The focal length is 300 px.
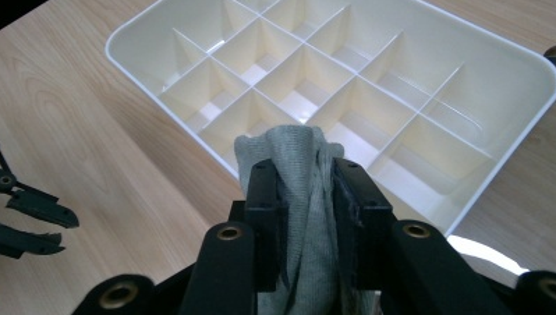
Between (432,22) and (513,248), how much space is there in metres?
0.18

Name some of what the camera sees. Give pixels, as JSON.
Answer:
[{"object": "cloth", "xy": [290, 144]}]

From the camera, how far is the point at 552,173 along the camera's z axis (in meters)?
0.24

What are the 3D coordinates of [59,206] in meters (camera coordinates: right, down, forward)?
(-0.140, 0.032, 0.193)

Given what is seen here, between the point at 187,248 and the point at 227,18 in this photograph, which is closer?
the point at 187,248

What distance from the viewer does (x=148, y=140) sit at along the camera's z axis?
0.30 m

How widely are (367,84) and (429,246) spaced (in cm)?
20.1

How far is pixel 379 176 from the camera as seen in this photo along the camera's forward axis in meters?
0.25

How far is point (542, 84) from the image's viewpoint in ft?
0.65

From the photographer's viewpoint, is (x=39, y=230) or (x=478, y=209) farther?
(x=39, y=230)

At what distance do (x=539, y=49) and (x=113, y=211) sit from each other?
1.406 feet

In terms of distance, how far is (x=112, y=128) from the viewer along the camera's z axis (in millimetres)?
313

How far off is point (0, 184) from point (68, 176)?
11.9cm

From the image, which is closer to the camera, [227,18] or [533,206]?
[533,206]

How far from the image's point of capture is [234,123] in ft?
0.87

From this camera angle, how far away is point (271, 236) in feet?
0.23

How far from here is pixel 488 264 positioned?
21.8 centimetres

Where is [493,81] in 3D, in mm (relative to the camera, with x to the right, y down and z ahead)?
(164, -58, 229)
